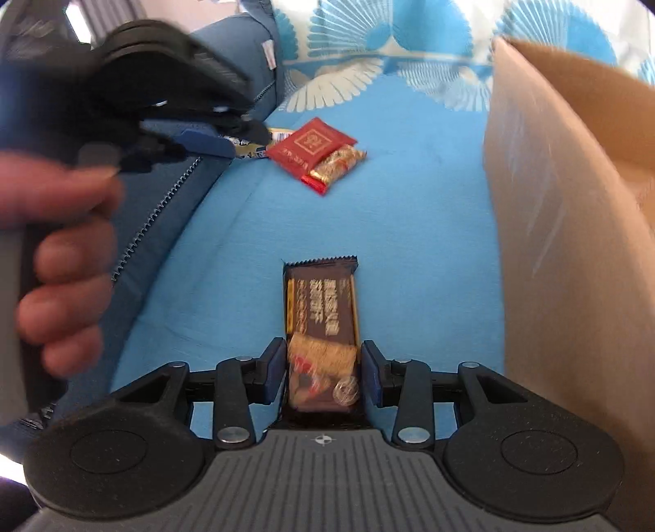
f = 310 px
the black cracker packet at 319,289 aperture needed:
3.2 cm
farther from lens, the red snack packet at 299,154 or the black cracker packet at 319,289:
The red snack packet
straight-line distance the black cracker packet at 319,289 to the cardboard box at 569,139:
13.3 cm
